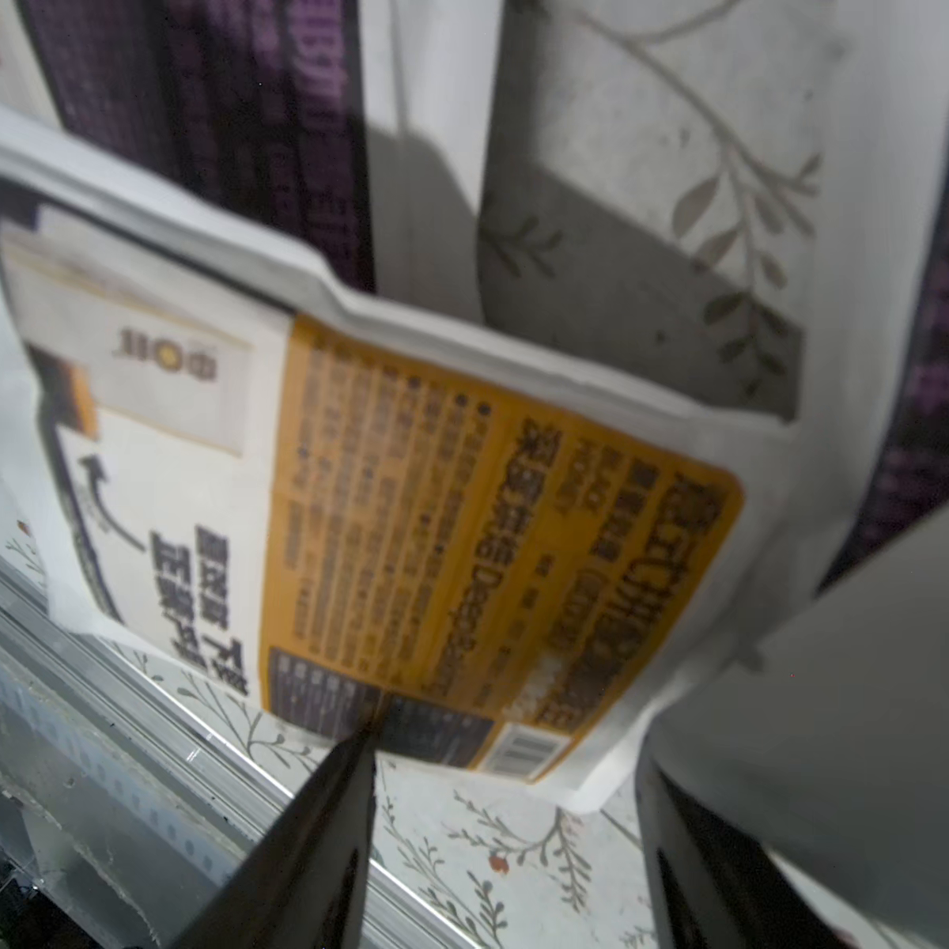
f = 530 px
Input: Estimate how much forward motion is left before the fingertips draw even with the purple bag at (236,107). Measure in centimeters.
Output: Looks like 1.6 cm.
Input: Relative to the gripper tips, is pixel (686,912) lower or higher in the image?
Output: In the image, pixel (686,912) appears lower than the gripper tips.
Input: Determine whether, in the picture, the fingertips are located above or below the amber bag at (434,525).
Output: The fingertips appear below the amber bag at (434,525) in the picture.
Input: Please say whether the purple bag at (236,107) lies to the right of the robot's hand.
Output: nope
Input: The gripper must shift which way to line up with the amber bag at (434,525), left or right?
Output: Easy: left.
